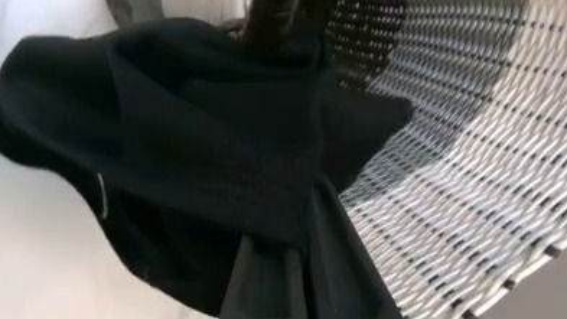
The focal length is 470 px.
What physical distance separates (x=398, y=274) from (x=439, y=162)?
12.7cm

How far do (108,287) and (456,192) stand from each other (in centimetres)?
52.2

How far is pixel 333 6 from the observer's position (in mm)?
603

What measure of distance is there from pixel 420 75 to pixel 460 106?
0.232 feet

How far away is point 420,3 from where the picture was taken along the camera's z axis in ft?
1.72

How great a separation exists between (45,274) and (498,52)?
2.038 feet

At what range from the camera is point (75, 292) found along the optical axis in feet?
2.16

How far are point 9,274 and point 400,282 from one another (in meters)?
0.53

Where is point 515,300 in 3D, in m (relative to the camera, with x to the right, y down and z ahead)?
(0.519, 0.318, 1.058)

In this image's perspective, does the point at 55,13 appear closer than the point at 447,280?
No

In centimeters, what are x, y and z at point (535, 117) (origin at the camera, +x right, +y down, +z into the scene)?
(20.8, -3.4, 40.1)

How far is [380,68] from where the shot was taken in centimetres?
56.7

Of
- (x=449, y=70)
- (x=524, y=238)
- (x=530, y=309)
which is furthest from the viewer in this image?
(x=530, y=309)

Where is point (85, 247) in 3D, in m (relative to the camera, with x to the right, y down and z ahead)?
(-0.283, 0.126, 0.644)

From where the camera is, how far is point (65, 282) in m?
0.65

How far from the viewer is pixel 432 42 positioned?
514 millimetres

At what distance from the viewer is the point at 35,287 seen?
62.8cm

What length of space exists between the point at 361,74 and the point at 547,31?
0.21m

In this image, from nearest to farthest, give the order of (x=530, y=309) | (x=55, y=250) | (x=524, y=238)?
(x=524, y=238)
(x=55, y=250)
(x=530, y=309)

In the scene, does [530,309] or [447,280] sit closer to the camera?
[447,280]

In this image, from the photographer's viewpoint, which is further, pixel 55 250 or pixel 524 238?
pixel 55 250

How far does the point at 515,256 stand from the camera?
1.080 feet

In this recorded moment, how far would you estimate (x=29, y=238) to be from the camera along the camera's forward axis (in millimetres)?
605
